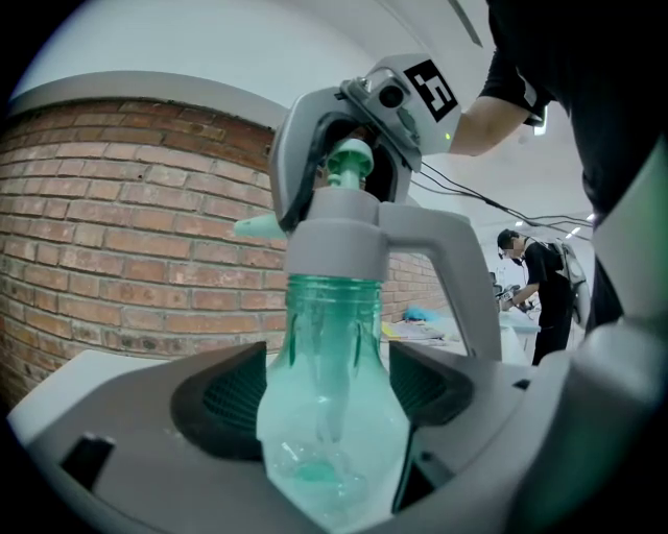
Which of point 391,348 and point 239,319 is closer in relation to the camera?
point 391,348

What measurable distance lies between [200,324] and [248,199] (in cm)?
35.5

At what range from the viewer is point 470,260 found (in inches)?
3.64

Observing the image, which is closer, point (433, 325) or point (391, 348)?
point (391, 348)

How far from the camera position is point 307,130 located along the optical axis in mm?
94

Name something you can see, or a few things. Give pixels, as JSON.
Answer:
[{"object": "see-through green spray bottle", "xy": [332, 417]}]

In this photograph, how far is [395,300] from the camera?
83.5 centimetres

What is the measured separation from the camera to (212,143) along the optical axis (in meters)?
0.32

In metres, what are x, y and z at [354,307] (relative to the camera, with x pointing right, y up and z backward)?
(0.011, -0.020, -0.079)

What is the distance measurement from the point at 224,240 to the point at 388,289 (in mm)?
747

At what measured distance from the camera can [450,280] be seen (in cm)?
9.7

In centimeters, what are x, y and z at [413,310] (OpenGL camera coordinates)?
(49.8, -26.1, -88.4)

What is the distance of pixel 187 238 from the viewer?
0.974 ft

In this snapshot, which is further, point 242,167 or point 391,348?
point 242,167

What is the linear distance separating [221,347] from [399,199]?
0.48 metres

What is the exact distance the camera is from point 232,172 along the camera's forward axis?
361 mm

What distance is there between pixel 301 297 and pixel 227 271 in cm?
37.3

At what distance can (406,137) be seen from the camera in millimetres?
118
